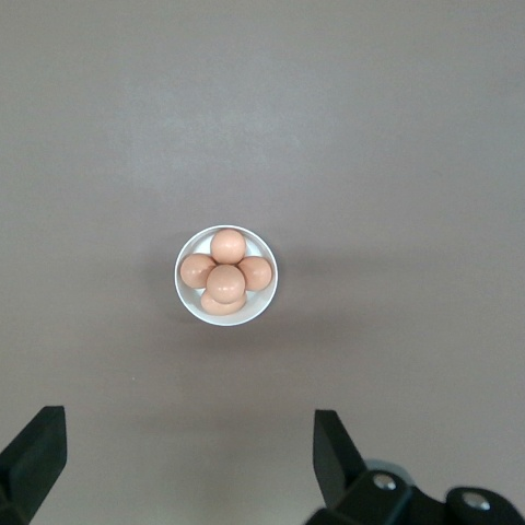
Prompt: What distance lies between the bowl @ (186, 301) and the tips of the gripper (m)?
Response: 0.343

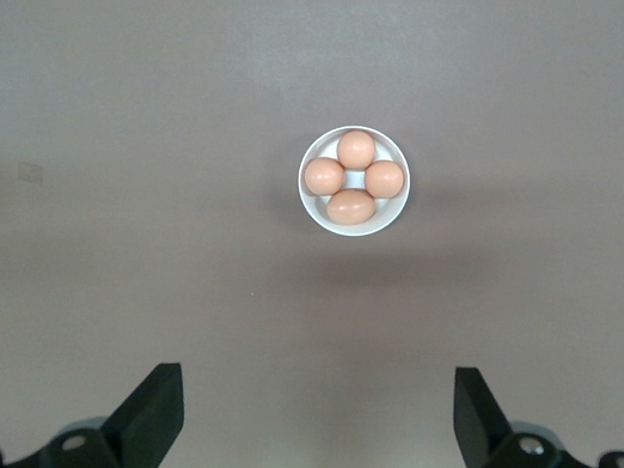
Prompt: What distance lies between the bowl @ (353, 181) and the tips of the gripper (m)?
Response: 0.380

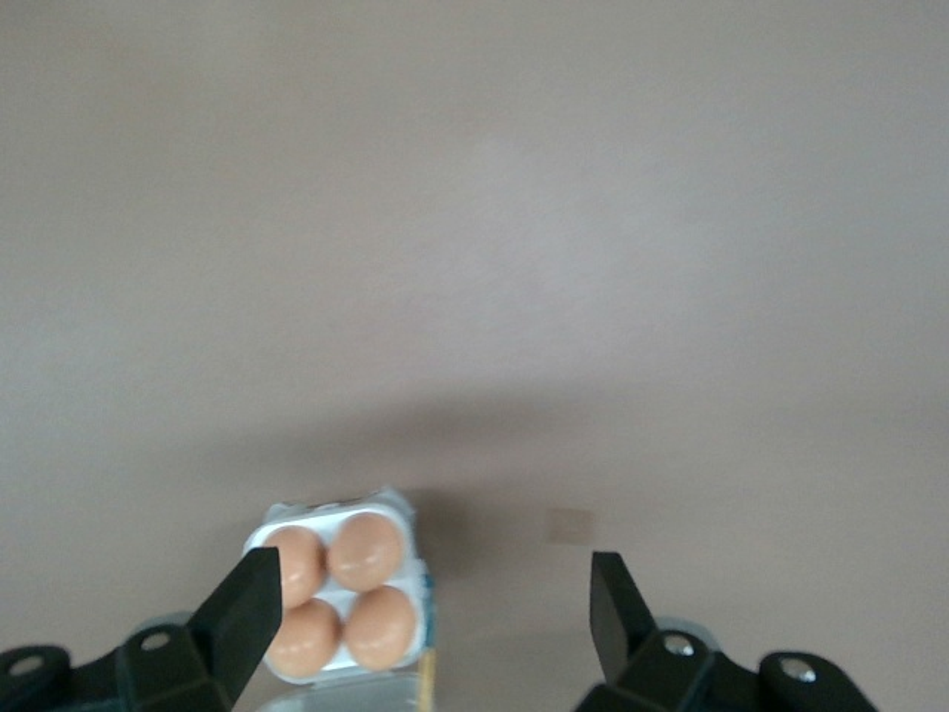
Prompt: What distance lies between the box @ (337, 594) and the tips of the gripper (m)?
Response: 0.208

